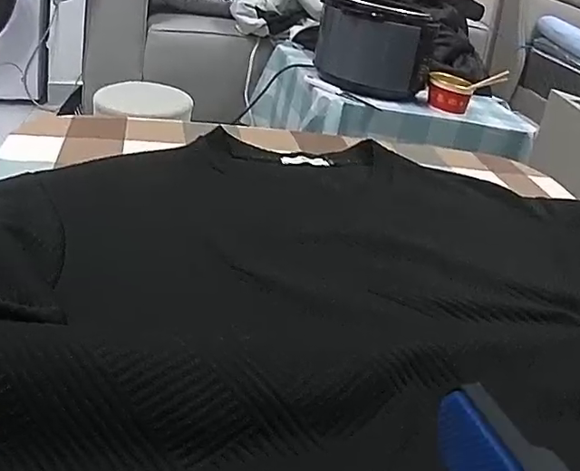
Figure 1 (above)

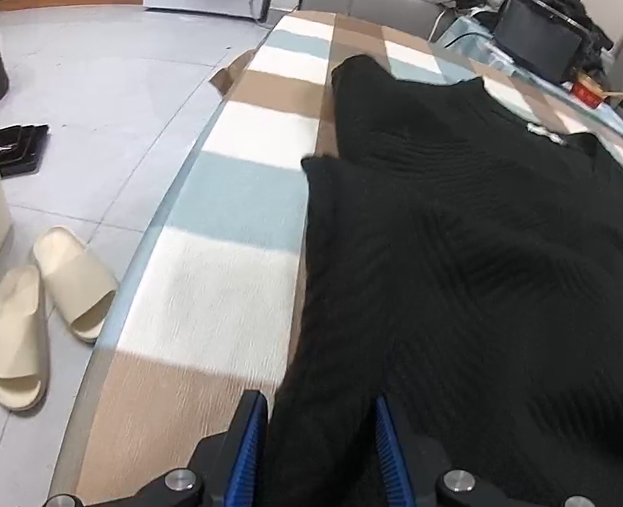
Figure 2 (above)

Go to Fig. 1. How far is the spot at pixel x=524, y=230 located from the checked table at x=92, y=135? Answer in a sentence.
I get 52.6 cm.
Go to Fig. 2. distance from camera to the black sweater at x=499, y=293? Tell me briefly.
Approximately 18.3 cm.
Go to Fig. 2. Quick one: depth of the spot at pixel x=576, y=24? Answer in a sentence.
I'd say 99.5 cm.
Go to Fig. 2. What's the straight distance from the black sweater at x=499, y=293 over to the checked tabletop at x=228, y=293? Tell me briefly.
~13.1 cm
